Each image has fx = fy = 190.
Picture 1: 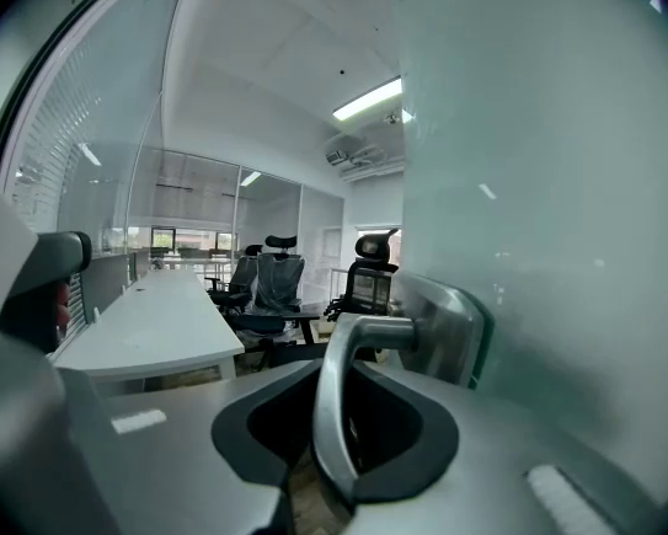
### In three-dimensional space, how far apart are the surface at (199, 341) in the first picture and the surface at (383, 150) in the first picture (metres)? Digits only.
4.20

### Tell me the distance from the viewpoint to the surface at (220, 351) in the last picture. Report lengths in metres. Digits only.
0.52

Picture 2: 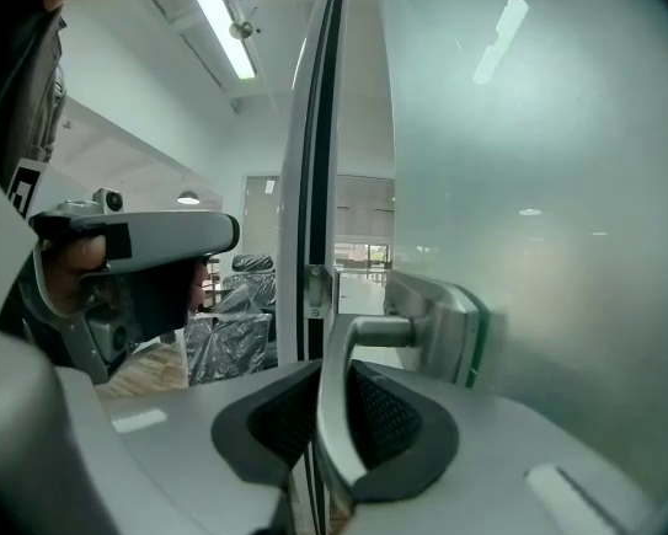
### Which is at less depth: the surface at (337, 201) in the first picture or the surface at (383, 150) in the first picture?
surface at (383, 150) in the first picture

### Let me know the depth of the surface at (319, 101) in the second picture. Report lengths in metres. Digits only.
0.23

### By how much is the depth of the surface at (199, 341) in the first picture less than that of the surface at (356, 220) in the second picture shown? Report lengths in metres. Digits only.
2.59

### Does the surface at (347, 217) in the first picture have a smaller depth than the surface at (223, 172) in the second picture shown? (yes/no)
no

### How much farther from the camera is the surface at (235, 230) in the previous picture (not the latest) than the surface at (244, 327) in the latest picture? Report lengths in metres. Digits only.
1.82

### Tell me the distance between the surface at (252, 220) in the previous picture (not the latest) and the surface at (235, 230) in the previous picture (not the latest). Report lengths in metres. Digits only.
0.34

